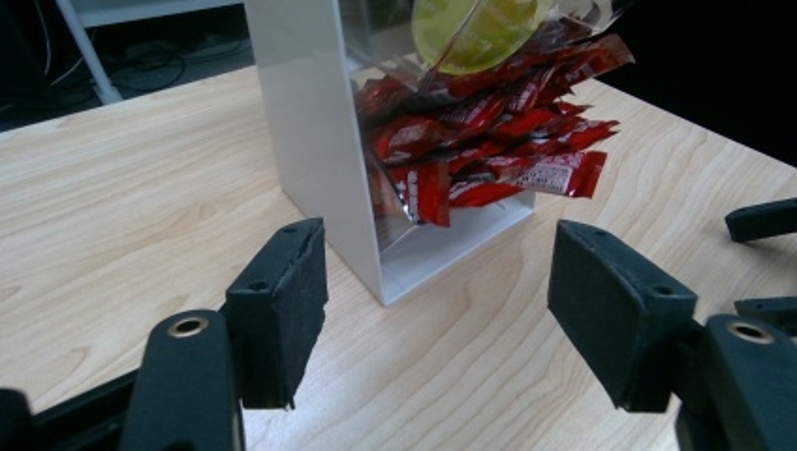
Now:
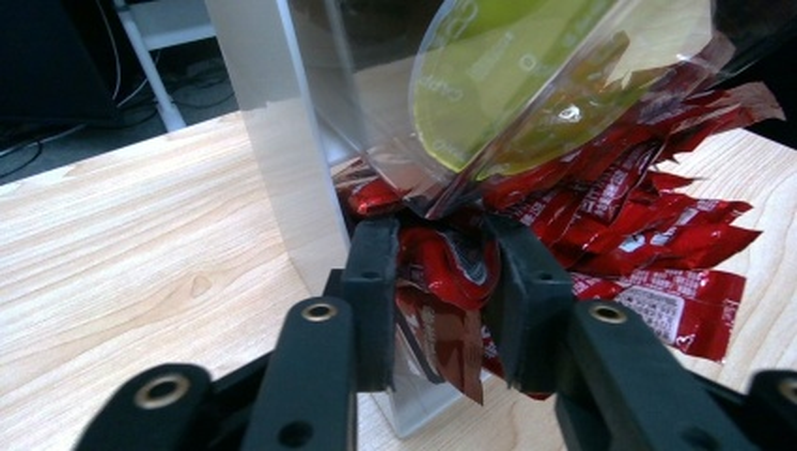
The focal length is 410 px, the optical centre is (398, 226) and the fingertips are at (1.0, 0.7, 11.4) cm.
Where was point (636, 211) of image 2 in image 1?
[542, 114]
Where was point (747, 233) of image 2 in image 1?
[610, 133]
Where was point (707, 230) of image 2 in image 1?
[590, 133]
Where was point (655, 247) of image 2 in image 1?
[556, 140]
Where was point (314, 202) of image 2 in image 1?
[323, 123]
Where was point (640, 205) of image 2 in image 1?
[545, 111]
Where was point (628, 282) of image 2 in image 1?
[540, 160]
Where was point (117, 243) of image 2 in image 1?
[124, 180]
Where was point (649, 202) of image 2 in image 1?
[554, 116]
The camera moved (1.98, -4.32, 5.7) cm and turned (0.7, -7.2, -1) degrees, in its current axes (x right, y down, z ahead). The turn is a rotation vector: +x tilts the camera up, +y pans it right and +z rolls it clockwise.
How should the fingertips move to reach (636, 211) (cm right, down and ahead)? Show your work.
Match in image 1: (542, 114)
Lens distortion: small
Corrected for the turn = (542, 114) rotated by (-0.7, 7.2, 1) degrees = (604, 117)
Disparity in y = 117 - 211 = -94 px
Pixels from centre = 117 - 226 = -109 px
Depth = (focal length * move down - pixels from centre * move ahead) / disparity = (410 * (-4.32) - (-109) * 5.7) / (-94) = (-1771.2 - (-621.3)) / (-94) = -1149.9 / (-94) = 12.2 cm
Right of the camera = (x - centre x) * depth / focal length = (636 - 398) * 12.2 / 410 = 7.1 cm
Down from the camera = (y - centre y) * depth / focal length = (211 - 226) * 12.2 / 410 = -0.4 cm
From the fingertips = (right, down, depth) - fingertips = (7.1, -0.4, 12.2) - (1.0, 0.7, 11.4) = (6.1, -1.1, 0.8) cm
Is that point where the fingertips would close? no
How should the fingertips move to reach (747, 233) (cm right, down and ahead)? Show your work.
Match in image 1: (610, 133)
Lens distortion: small
Corrected for the turn = (610, 133) rotated by (-0.7, 7.2, 1) degrees = (681, 136)
Disparity in y = 136 - 233 = -97 px
Pixels from centre = 136 - 226 = -90 px
Depth = (focal length * move down - pixels from centre * move ahead) / disparity = (410 * (-4.32) - (-90) * 5.7) / (-97) = (-1771.2 - (-513)) / (-97) = -1258.2 / (-97) = 13.0 cm
Right of the camera: about 11.2 cm
Down from the camera: about 0.3 cm
From the fingertips = (right, down, depth) - fingertips = (11.2, 0.3, 13.0) - (1.0, 0.7, 11.4) = (10.2, -0.4, 1.6) cm
Is that point where the fingertips would close? no
